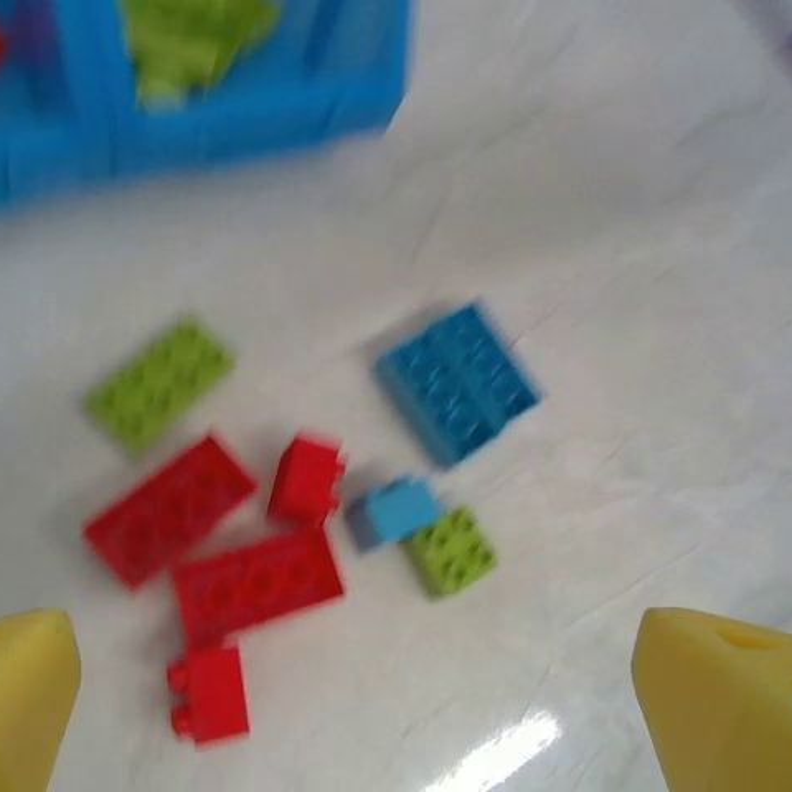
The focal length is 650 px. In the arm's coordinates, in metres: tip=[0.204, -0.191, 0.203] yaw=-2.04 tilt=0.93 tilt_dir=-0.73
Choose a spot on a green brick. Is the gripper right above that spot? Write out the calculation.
Green brick: pixel (182, 363)
Spot straight below the gripper: (208, 674)
Offset right in the image ~ -0.020 m
Offset up in the image ~ 0.128 m
Image right, in the arm's axes = (cos(yaw), sin(yaw)) = (cos(-2.04), sin(-2.04)) = (-0.452, -0.892)
Image up, in the arm's axes = (-sin(yaw), cos(yaw)) = (0.892, -0.452)
Move = offset right * image right + offset up * image up = -0.020 * (-0.452, -0.892) + 0.128 * (0.892, -0.452) = (0.123, -0.040) m
New position = tip + move = (0.204, -0.191) + (0.123, -0.040) = (0.327, -0.231) m
Distance to move = sqrt(0.123**2 + (-0.040)**2) = 0.129 m
Lined up (within 0.02 m)? 0.129 >= 0.02, so no
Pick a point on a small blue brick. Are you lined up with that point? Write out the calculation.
Small blue brick: pixel (398, 510)
Spot straight below the gripper: (208, 674)
Offset right in the image ~ 0.073 m
Offset up in the image ~ 0.064 m
Image right, in the arm's axes = (cos(yaw), sin(yaw)) = (cos(-2.04), sin(-2.04)) = (-0.452, -0.892)
Image up, in the arm's axes = (-sin(yaw), cos(yaw)) = (0.892, -0.452)
Move = offset right * image right + offset up * image up = 0.073 * (-0.452, -0.892) + 0.064 * (0.892, -0.452) = (0.024, -0.094) m
New position = tip + move = (0.204, -0.191) + (0.024, -0.094) = (0.228, -0.285) m
Distance to move = sqrt(0.024**2 + (-0.094)**2) = 0.097 m
Lined up (within 0.02 m)? 0.097 >= 0.02, so no
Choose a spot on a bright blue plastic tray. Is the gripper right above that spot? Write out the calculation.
Bright blue plastic tray: pixel (56, 122)
Spot straight below the gripper: (208, 674)
Offset right in the image ~ -0.084 m
Offset up in the image ~ 0.203 m
Image right, in the arm's axes = (cos(yaw), sin(yaw)) = (cos(-2.04), sin(-2.04)) = (-0.452, -0.892)
Image up, in the arm's axes = (-sin(yaw), cos(yaw)) = (0.892, -0.452)
Move = offset right * image right + offset up * image up = -0.084 * (-0.452, -0.892) + 0.203 * (0.892, -0.452) = (0.219, -0.017) m
New position = tip + move = (0.204, -0.191) + (0.219, -0.017) = (0.423, -0.208) m
Distance to move = sqrt(0.219**2 + (-0.017)**2) = 0.220 m
Lined up (within 0.02 m)? 0.220 >= 0.02, so no
